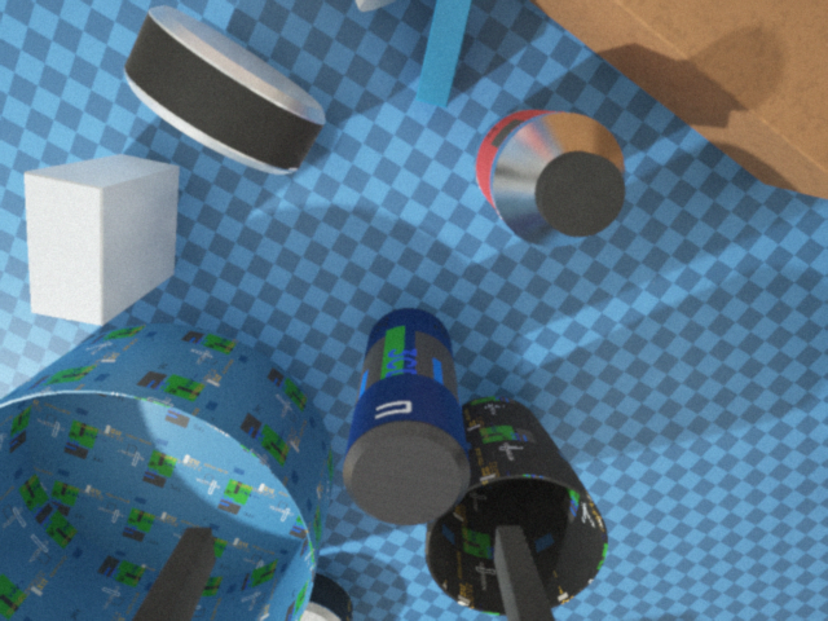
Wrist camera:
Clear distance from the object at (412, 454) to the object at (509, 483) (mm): 18 mm
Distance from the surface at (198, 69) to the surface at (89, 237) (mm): 89 mm
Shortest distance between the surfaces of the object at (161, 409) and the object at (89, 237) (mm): 33 mm
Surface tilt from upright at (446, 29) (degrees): 90°
